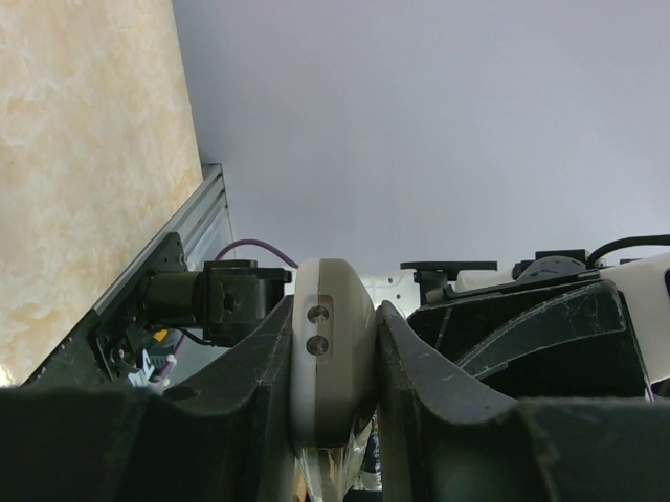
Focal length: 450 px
Find the distance between pixel (42, 69) and the camera. [cm] Number only.
Answer: 33.9
Find the distance between pixel (633, 446) and the camera. [cm] Number only.
Answer: 3.1
Find the distance between pixel (195, 59) and the camera. [cm] Number only.
Answer: 65.2
Find the distance between pixel (539, 203) and the camera. [cm] Number only.
Answer: 72.7
Find the distance between pixel (432, 164) and the camera. [cm] Number only.
Answer: 70.7
Find the distance between pixel (304, 100) and the camera. [cm] Number only.
Answer: 67.2
Where along the depth axis is pixel (466, 74), counting from the camera, in cm? Number only.
Answer: 63.6
If I drew a straight line from pixel (466, 74) to pixel (432, 164), how long would it be, in cm? Number only.
Answer: 13.8
